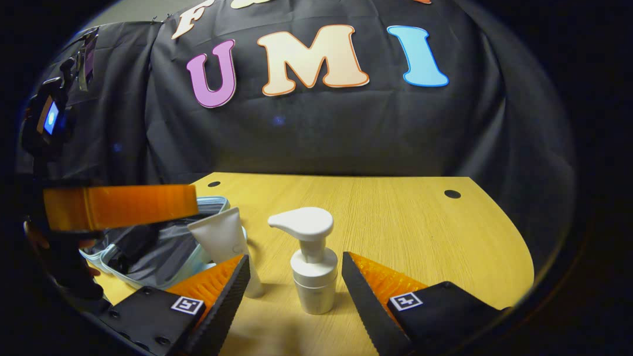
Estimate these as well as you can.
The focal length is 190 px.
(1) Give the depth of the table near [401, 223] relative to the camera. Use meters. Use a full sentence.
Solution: Seen from the camera, the table near [401, 223] lies at a depth of 0.373 meters.
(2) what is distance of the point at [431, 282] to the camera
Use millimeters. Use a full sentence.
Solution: The estimated depth of the point at [431, 282] from the camera is 205 millimeters.
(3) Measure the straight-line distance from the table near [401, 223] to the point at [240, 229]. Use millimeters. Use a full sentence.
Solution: The table near [401, 223] and the point at [240, 229] are 331 millimeters apart.
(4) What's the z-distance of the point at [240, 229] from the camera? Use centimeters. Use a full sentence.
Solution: The estimated depth of the point at [240, 229] from the camera is 19.5 centimeters.
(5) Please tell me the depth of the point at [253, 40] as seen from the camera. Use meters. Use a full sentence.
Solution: The point at [253, 40] has a depth from the camera of 0.513 meters.
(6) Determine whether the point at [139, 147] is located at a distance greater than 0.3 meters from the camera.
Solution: yes
